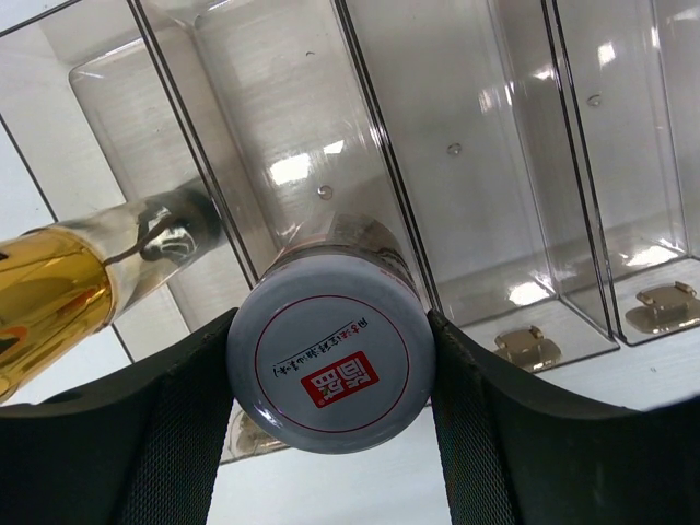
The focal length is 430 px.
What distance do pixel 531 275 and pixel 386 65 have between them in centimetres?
15.2

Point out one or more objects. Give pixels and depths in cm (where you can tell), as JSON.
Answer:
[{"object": "clear tray", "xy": [480, 164]}, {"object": "slotted amber bottle", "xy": [49, 300], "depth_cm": 12.5}]

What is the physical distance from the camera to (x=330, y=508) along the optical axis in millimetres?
324

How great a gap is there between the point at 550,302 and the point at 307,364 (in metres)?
0.205

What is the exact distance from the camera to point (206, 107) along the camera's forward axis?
0.242 meters

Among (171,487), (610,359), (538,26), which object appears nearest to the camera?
(171,487)

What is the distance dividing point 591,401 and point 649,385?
0.278 metres

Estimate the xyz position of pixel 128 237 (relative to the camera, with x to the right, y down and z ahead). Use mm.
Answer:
(-90, -12, 173)

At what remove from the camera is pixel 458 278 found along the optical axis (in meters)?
0.268

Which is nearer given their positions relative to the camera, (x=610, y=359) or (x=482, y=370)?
(x=482, y=370)

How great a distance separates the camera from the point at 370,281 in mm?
114

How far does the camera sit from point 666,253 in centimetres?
26.1

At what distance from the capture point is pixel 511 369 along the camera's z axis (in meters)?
0.092

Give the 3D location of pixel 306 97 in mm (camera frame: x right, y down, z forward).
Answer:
(-24, -94, 239)

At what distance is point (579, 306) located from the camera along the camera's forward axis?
0.259m

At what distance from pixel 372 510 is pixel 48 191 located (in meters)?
0.312

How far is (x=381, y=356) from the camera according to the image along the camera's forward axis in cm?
11.9
